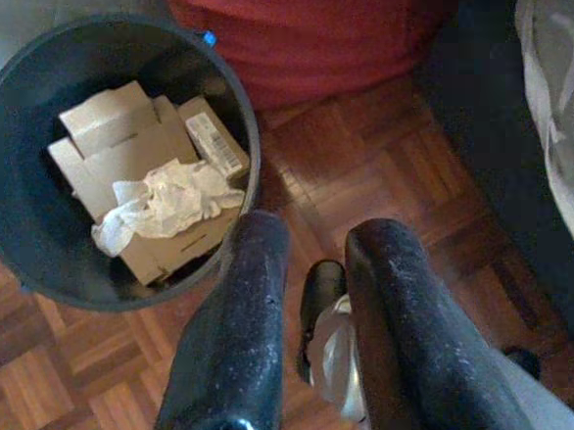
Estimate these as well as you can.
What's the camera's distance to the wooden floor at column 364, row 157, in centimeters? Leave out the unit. 64.6
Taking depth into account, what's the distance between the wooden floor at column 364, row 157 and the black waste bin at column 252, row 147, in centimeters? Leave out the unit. 31.8
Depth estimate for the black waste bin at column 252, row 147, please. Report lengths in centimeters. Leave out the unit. 37.3
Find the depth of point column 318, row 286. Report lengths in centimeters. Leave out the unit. 61.1
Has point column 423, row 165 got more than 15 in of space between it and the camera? yes
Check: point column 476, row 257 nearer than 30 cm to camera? no
